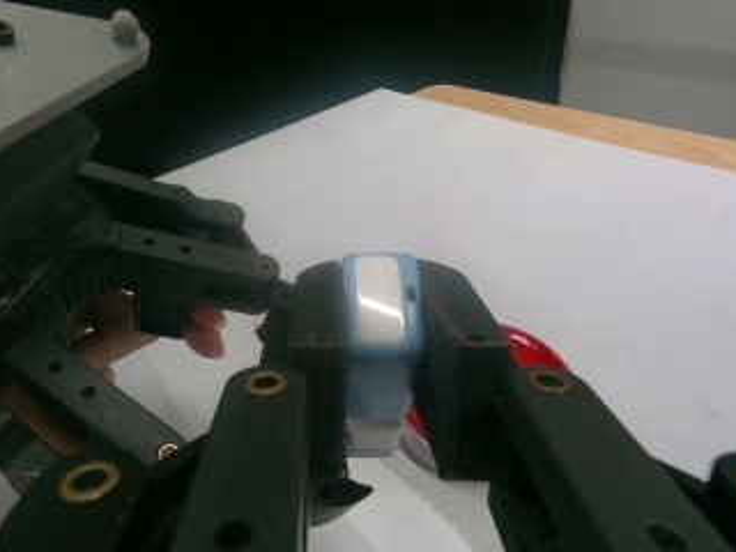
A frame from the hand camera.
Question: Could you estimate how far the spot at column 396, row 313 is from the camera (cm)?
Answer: 9.2 cm

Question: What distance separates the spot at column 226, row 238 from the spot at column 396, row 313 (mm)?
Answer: 79 mm

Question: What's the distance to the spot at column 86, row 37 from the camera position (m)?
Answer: 0.095 m

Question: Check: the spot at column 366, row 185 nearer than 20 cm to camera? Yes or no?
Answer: no

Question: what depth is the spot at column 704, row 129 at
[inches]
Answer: 59.3 in

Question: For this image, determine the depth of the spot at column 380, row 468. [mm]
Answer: 213 mm

